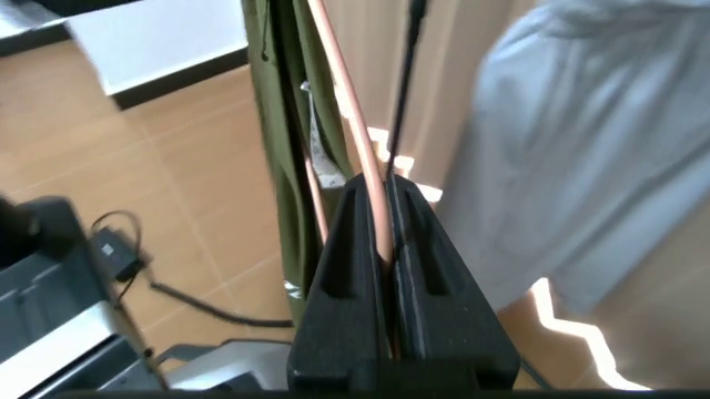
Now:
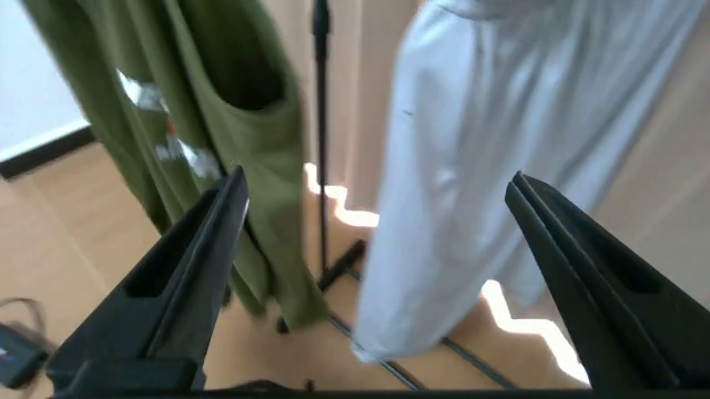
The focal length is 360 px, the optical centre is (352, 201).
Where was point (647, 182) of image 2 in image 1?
out of view
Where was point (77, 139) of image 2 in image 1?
[177, 79]
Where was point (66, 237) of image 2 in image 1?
[162, 167]
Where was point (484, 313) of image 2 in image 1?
[529, 307]
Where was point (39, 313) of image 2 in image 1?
[138, 227]
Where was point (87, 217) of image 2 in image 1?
[180, 152]
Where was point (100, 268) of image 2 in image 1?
[187, 198]
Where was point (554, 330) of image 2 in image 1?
[598, 337]
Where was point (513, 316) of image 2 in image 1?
[556, 315]
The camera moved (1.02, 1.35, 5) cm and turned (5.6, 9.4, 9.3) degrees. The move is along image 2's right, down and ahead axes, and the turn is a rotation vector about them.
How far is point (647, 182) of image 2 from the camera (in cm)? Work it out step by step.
Match in image 1: out of view, so can't triangulate
Depth by eye ≈ 58.3 cm
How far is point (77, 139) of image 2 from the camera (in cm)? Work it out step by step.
Match in image 1: (177, 79)
Lens distortion: small
Corrected for the turn = (177, 79) rotated by (-5.6, -9.4, -9.3) degrees = (86, 143)
Shift in x = 86 - 77 = 9 px, too small to triangulate
Depth by eye ≈ 148.8 cm
